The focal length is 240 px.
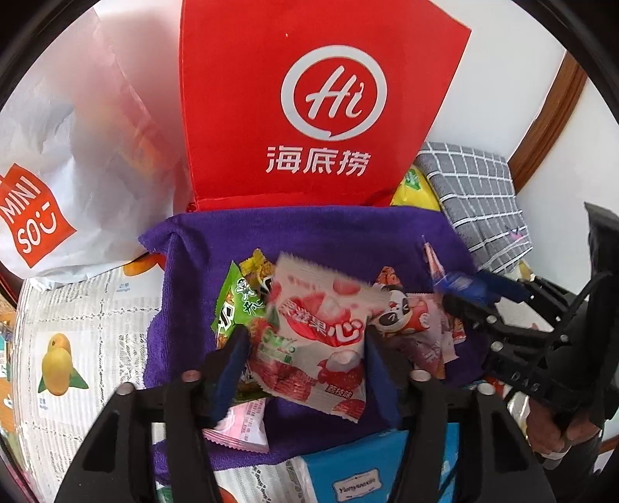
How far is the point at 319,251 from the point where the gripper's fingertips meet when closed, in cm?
12.4

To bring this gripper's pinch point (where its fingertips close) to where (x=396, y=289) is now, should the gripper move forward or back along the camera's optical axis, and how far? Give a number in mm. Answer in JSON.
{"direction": "forward", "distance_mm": 51}

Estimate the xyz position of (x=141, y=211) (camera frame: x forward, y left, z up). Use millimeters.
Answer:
(167, 142, 50)

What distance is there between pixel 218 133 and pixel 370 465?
0.24m

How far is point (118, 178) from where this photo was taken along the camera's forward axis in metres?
0.13

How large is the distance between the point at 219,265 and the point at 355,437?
181 mm

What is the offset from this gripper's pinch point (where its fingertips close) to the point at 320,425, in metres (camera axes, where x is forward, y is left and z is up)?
(0.015, -0.011, -0.079)

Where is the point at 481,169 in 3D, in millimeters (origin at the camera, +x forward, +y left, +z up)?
(327, -331, 187)

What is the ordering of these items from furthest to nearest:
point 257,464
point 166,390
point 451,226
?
point 451,226
point 257,464
point 166,390

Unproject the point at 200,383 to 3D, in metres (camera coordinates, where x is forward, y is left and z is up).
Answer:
(0.071, 0.037, -0.040)

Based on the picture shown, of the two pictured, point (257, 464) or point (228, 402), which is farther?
point (257, 464)

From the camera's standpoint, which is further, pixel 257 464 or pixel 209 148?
pixel 209 148

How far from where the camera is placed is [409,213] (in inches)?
10.60

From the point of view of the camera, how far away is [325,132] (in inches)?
6.64

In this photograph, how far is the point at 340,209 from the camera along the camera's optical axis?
24.2 centimetres

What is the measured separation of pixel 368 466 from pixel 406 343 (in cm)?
10.0

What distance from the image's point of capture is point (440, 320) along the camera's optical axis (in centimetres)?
15.9

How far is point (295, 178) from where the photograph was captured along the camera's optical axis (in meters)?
0.20

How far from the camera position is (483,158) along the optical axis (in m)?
0.33

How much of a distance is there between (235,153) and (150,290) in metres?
0.14

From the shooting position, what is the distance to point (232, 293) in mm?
137

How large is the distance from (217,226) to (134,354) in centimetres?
13.9

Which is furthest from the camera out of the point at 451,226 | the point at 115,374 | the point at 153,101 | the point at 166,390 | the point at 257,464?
the point at 451,226

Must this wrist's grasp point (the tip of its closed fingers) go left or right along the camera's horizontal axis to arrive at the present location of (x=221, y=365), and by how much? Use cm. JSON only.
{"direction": "left", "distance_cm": 3.2}

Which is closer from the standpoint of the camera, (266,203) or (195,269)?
(195,269)

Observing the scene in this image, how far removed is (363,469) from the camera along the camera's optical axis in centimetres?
9.3
